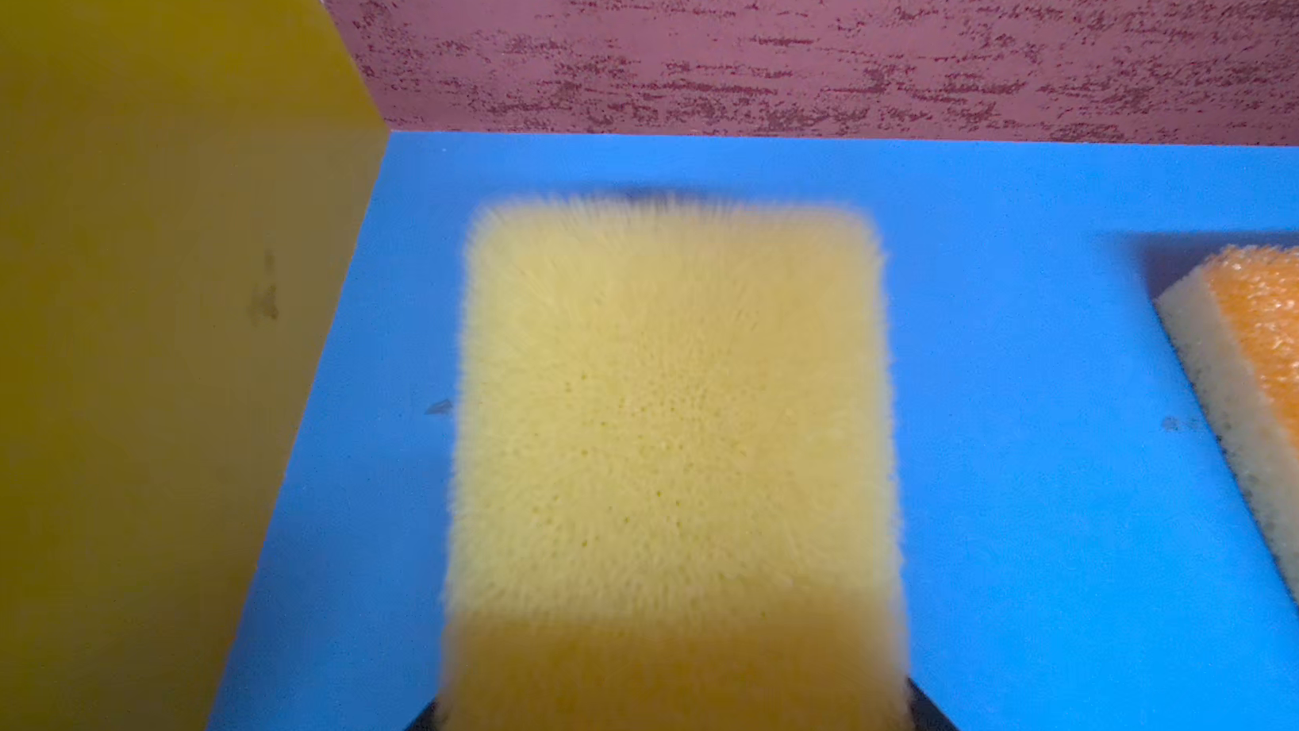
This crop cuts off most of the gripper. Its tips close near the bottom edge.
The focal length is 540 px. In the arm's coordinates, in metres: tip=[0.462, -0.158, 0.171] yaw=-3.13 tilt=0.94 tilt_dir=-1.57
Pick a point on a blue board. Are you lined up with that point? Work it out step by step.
Blue board: at (1119, 661)
Where the gripper would land if lowered vertically: (671, 706)
Offset right in the picture ≈ 0.094 m
Offset up in the picture ≈ 0.006 m
Picture right, in the arm's axes = (cos(yaw), sin(yaw)) = (cos(-3.13), sin(-3.13)) = (-1.000, -0.012)
Picture up, in the arm's axes = (-sin(yaw), cos(yaw)) = (0.012, -1.000)
Move = offset right × picture right + offset up × picture up = 0.094 × (-1.000, -0.012) + 0.006 × (0.012, -1.000) = (-0.094, -0.007) m
Goal = tip + move = (0.462, -0.158) + (-0.094, -0.007) = (0.368, -0.165) m
Distance to move = √((-0.094)² + (-0.007)²) = 0.094 m
Lined up (within 0.02 m)? 0.094 ≥ 0.02, so no
